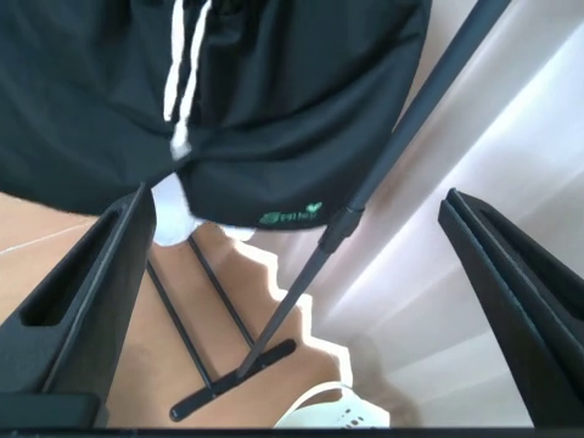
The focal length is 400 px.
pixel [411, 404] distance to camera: 1.030 meters.
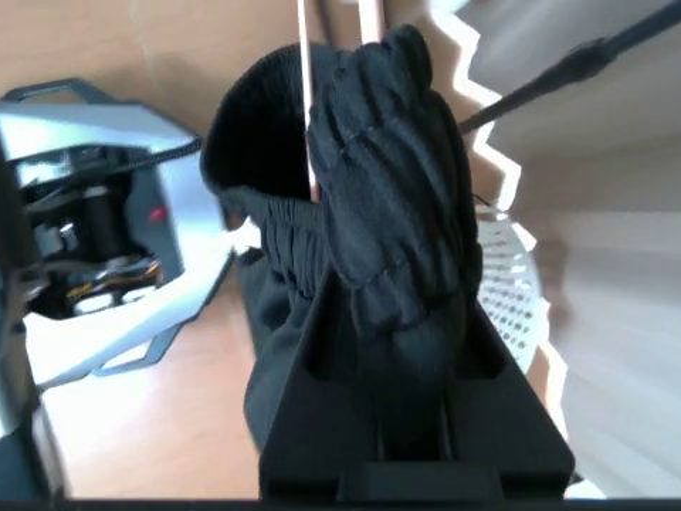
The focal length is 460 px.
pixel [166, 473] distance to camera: 1.161 meters.
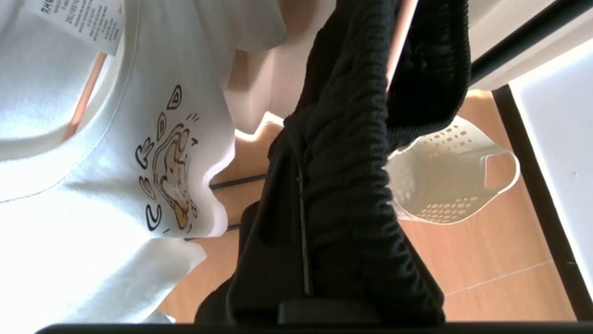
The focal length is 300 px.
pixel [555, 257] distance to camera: 1.250 meters.
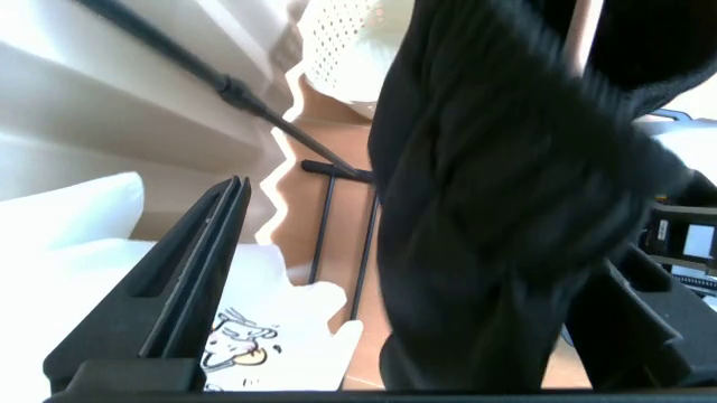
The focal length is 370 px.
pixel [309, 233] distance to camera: 1.261 meters.
